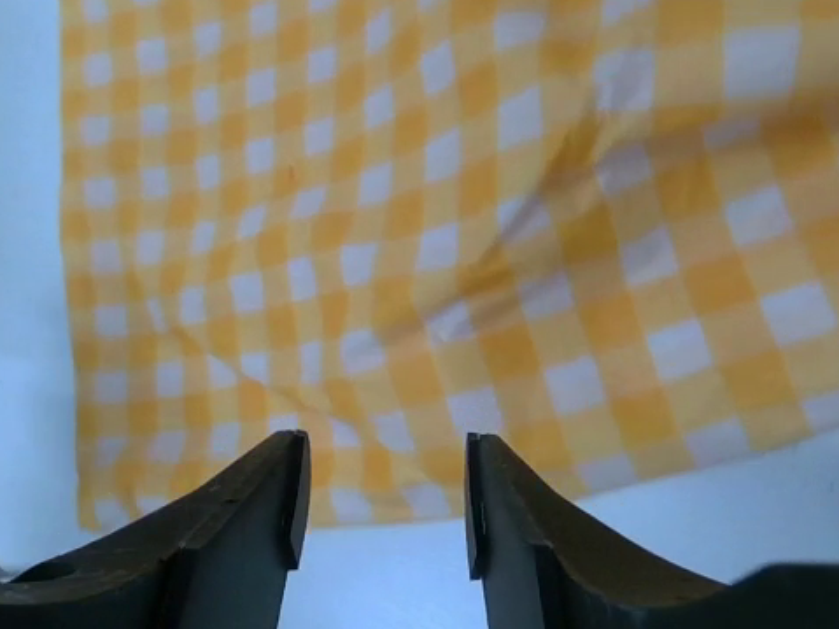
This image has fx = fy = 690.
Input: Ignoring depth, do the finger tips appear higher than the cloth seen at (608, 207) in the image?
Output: no
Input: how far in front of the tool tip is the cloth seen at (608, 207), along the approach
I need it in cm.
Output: 21.0
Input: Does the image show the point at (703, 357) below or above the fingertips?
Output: above
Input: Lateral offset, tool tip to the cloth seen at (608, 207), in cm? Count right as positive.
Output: 10.7
